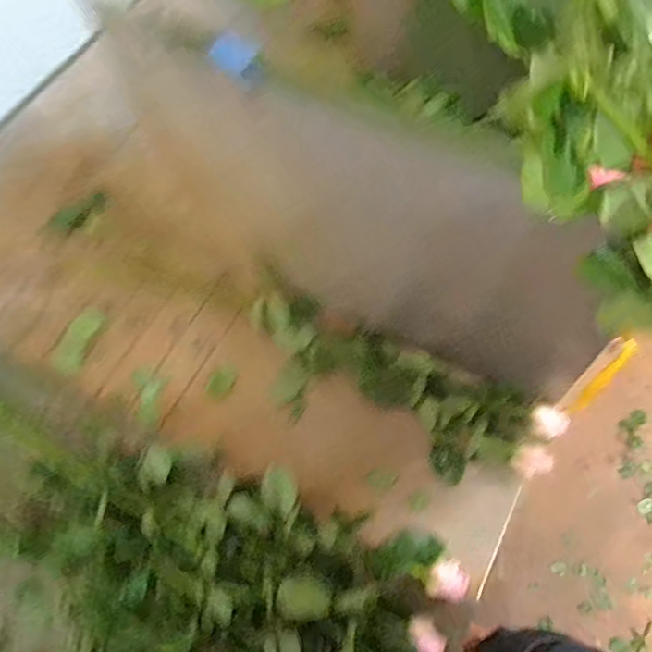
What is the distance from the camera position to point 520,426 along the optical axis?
0.642 metres

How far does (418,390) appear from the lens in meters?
0.680

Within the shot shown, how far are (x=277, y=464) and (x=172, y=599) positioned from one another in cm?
18.1

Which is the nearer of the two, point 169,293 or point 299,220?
point 299,220

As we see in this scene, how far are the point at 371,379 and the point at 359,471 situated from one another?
0.397 ft

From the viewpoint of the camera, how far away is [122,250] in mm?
837

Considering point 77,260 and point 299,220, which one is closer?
point 299,220

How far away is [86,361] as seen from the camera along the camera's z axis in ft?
2.475

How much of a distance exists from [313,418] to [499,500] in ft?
0.830

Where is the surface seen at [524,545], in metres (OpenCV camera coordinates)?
(0.493, 0.545, 1.228)

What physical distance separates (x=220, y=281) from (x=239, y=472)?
28.9 cm

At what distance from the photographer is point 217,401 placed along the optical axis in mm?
729

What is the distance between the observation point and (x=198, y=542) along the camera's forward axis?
60.1 centimetres

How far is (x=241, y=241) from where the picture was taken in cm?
82.1

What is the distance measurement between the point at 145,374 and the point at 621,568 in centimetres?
117.6

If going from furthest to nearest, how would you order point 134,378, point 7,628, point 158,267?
point 158,267 > point 134,378 > point 7,628

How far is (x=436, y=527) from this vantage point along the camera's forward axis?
0.603 metres

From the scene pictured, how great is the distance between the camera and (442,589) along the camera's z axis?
1.815 feet

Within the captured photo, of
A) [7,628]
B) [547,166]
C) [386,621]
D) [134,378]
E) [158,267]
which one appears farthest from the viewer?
[158,267]

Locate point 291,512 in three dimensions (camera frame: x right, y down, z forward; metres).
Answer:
(-0.038, 0.217, 0.607)

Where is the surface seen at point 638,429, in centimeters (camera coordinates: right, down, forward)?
(85.8, 28.4, 135.1)

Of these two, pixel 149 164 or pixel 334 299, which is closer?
pixel 334 299

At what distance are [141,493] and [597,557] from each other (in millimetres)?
1113
